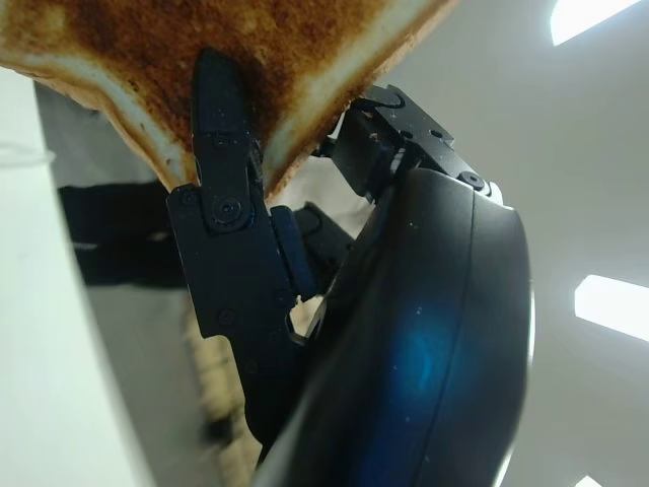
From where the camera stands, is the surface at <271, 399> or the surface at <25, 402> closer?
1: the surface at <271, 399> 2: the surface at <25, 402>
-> 1: the surface at <271, 399>
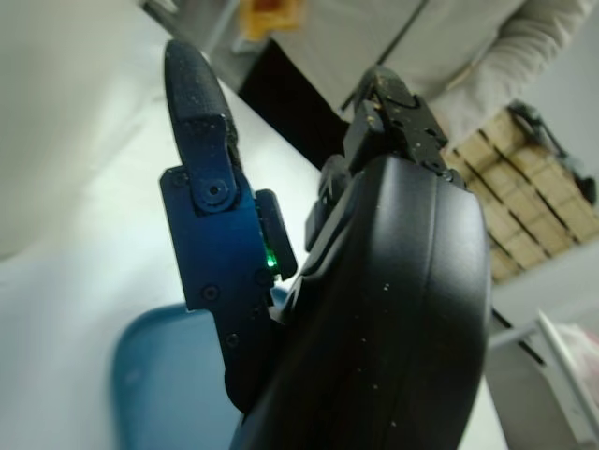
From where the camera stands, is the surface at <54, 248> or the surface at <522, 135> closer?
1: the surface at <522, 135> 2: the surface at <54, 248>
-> 2: the surface at <54, 248>
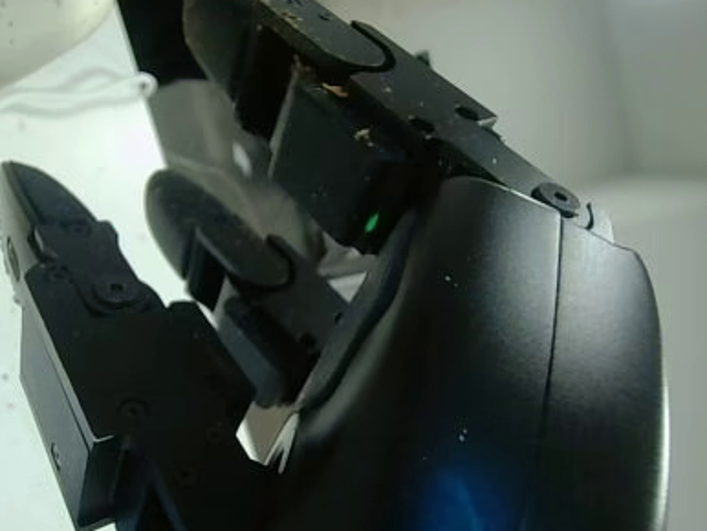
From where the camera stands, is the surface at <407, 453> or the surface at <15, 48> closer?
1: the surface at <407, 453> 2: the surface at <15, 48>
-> 1: the surface at <407, 453>
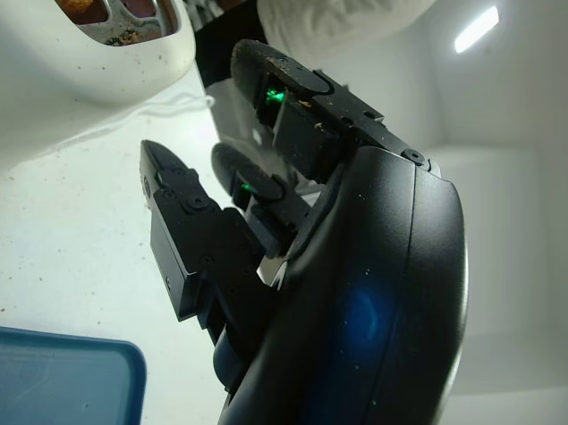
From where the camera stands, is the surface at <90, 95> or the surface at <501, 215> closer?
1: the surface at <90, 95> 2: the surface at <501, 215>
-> 1: the surface at <90, 95>
